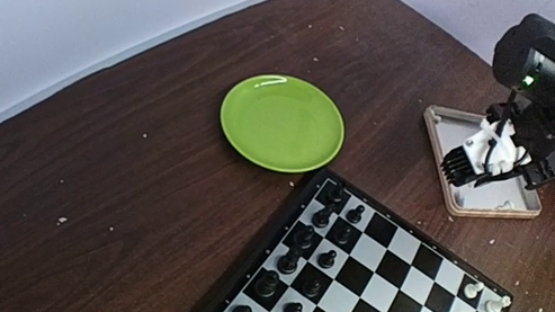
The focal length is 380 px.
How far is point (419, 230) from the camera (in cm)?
37.1
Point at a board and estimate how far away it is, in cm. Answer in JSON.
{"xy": [393, 285], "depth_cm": 33.2}
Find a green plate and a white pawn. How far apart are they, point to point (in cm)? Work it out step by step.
Green plate: pixel (280, 122), depth ≈ 46.2 cm
White pawn: pixel (473, 288), depth ≈ 32.5 cm
Offset across the image ≈ 26.8 cm
Depth offset = 46.2 − 32.5 = 13.7 cm
Straight-line distance = √(offset across the image² + depth offset²) = √(26.8² + 13.7²) = 30.1 cm
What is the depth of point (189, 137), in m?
0.445
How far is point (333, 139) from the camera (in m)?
0.443
